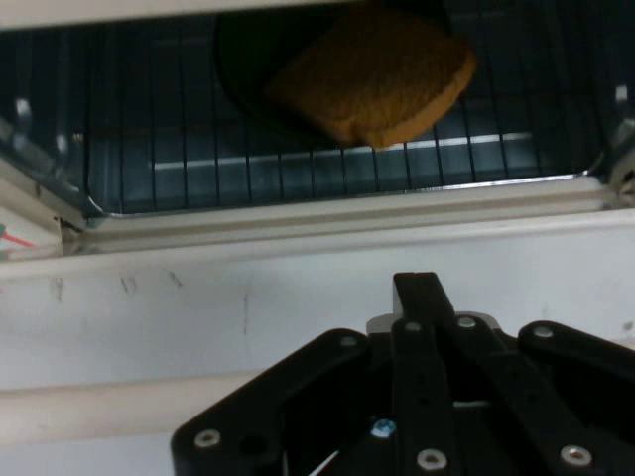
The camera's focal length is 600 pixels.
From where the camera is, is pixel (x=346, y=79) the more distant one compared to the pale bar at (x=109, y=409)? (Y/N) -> N
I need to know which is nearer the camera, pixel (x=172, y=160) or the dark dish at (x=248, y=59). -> The dark dish at (x=248, y=59)
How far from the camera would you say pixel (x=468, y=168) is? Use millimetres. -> 487 millimetres
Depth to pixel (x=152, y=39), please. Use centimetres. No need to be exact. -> 52 centimetres
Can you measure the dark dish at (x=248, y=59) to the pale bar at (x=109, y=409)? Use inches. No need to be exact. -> 11 inches
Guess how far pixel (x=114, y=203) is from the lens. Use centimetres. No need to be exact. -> 47 centimetres
